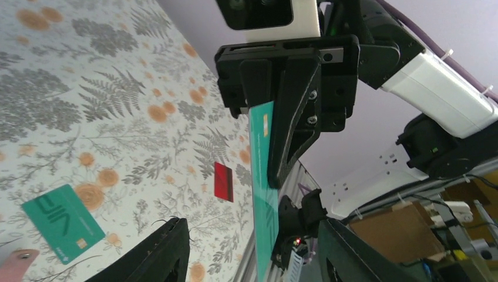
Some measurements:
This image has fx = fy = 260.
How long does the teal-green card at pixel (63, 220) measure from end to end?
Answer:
About 8.3 centimetres
